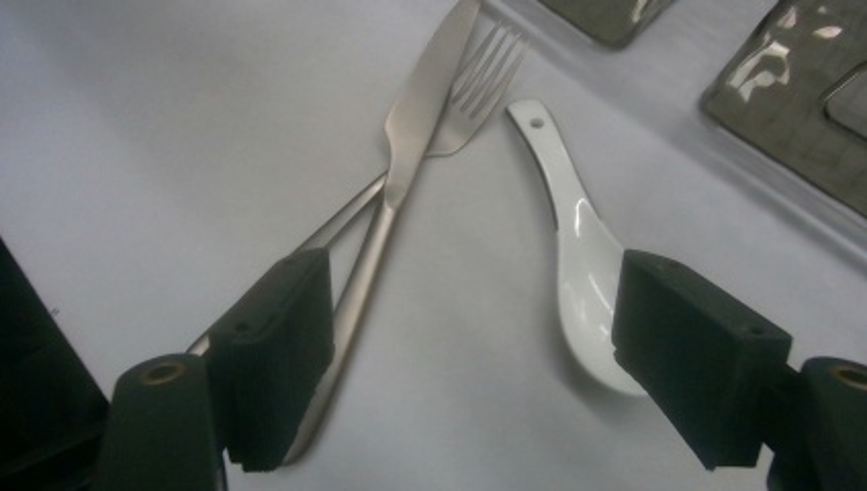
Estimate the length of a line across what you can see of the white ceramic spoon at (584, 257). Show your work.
Real size ~ 11.6 cm
Opposite edges: (548, 112), (618, 390)
Apparent size = sqrt((618 - 548)**2 + (390 - 112)**2) = 287 px
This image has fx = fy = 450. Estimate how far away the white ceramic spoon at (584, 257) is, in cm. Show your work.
Depth = focal length * real size / apparent size = 450 * 11.6 / 287 = 18.2 cm
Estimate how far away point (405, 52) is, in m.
0.220
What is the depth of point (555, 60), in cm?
21.5
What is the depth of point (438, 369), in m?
0.171
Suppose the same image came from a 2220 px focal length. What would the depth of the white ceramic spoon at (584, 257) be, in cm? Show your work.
Depth = focal length * real size / apparent size = 2220 * 11.6 / 287 = 89.7 cm
